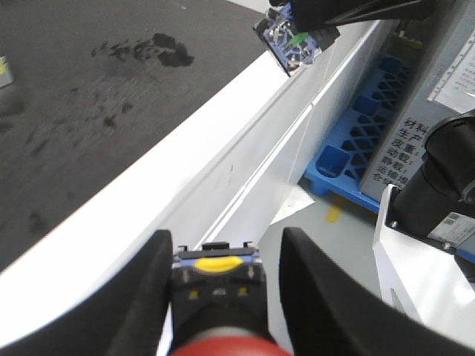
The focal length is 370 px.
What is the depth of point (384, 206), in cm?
52.4
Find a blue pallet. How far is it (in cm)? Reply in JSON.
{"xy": [337, 168], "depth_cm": 132.5}
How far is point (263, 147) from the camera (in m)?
0.629
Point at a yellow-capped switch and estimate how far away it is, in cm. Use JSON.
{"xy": [213, 265], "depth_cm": 10.7}
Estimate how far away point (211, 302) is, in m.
0.104
